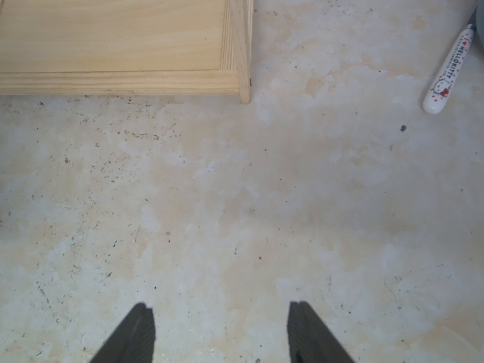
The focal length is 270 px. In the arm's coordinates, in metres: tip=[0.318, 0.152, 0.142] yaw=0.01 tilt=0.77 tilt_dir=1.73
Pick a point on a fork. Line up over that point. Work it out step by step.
Fork: pixel (446, 67)
Where the gripper would land: (247, 271)
Gap right in the image: about 0.172 m
Gap up in the image: about 0.155 m
Image right, in the arm's axes = (cos(yaw), sin(yaw)) = (cos(0.01), sin(0.01)) = (1.000, 0.010)
Image up, in the arm's axes = (-sin(yaw), cos(yaw)) = (-0.010, 1.000)
Move = gap right * image right + gap up * image up = 0.172 * (1.000, 0.010) + 0.155 * (-0.010, 1.000) = (0.170, 0.157) m
Target = tip + move = (0.318, 0.152) + (0.170, 0.157) = (0.488, 0.309) m
Distance to move = sqrt(0.170^2 + 0.157^2) = 0.231 m
Already lined up (within 0.02 m)? 0.231 >= 0.02, so no
